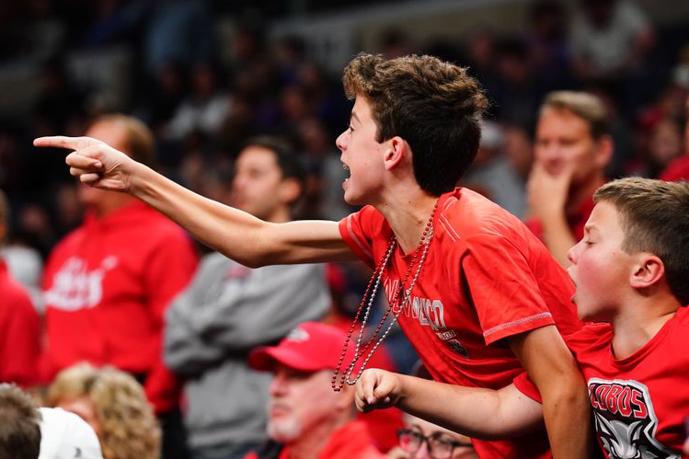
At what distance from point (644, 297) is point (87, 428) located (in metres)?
1.92

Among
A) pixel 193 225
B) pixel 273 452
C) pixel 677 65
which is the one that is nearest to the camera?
pixel 193 225

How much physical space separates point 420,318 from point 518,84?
1095cm

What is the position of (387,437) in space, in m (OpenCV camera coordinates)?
(0.16, 0.79, 8.57)

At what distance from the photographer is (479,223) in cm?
524

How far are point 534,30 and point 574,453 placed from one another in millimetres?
13186

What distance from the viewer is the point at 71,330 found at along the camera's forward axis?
1020cm

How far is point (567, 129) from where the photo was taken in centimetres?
883

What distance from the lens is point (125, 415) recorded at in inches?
311

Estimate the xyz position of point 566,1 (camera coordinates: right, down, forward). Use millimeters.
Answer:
(1895, -1950, 19368)

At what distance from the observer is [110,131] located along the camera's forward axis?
34.4 ft

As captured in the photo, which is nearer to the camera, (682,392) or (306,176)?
(682,392)

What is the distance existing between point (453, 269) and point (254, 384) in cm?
442

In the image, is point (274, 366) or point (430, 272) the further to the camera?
point (274, 366)

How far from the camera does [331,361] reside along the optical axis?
7.91 meters

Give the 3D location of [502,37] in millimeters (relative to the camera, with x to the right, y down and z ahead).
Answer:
(1331, -1618, 19073)

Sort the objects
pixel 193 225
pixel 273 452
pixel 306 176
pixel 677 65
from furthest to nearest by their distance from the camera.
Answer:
pixel 677 65 > pixel 306 176 > pixel 273 452 > pixel 193 225

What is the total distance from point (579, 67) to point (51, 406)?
8.64 metres

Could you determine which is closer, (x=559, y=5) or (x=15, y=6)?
(x=559, y=5)

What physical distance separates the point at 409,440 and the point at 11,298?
4.09 meters

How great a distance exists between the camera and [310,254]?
6250 mm

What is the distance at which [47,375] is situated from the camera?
10.6 metres

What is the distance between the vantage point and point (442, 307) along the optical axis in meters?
5.38
